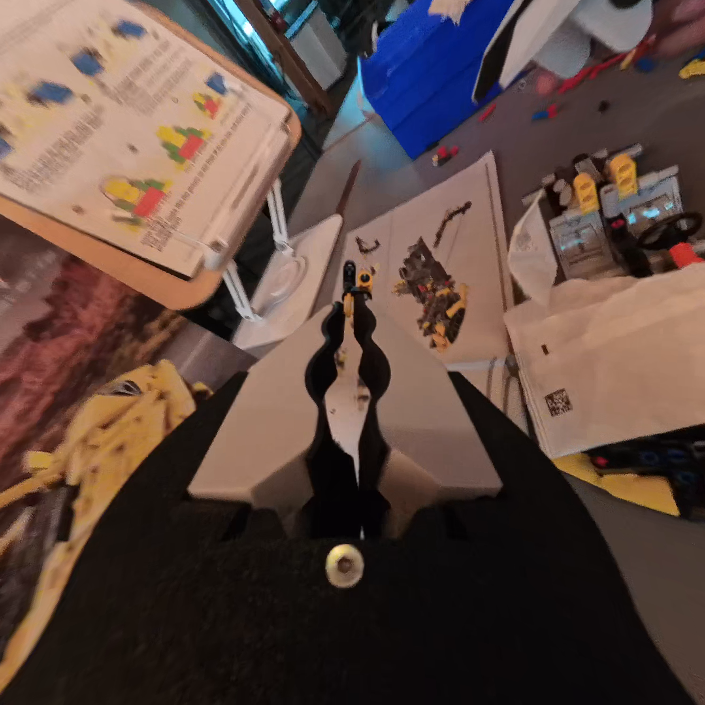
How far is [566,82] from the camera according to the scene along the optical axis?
0.303m

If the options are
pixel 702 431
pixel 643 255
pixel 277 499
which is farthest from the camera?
pixel 643 255

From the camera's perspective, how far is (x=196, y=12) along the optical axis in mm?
4166

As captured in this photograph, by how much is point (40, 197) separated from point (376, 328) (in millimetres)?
324

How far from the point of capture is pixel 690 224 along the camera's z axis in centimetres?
16.9

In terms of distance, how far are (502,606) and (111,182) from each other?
39.0cm

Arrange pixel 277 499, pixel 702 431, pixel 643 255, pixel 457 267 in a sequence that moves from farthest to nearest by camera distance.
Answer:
pixel 457 267 → pixel 643 255 → pixel 702 431 → pixel 277 499

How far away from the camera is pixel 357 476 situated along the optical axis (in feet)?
0.757

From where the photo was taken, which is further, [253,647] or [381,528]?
[381,528]

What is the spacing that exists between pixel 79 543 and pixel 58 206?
0.261 meters

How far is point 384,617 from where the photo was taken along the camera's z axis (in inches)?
1.79

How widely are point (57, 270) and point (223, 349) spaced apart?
12.3 cm

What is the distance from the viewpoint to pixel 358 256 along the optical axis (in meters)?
0.393

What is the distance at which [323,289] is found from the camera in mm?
407

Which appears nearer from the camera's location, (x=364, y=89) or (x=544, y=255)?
(x=544, y=255)

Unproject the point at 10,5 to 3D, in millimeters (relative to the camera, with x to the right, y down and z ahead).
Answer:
(-325, -329, 289)

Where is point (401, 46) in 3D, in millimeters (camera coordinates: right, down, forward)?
(74, -467, 473)

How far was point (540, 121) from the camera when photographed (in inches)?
12.01

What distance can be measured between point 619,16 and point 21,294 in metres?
0.367

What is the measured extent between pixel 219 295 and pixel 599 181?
2.627 meters

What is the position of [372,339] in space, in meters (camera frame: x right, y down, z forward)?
(0.007, -0.005, 0.110)

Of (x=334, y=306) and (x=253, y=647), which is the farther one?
(x=334, y=306)

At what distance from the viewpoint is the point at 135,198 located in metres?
0.290
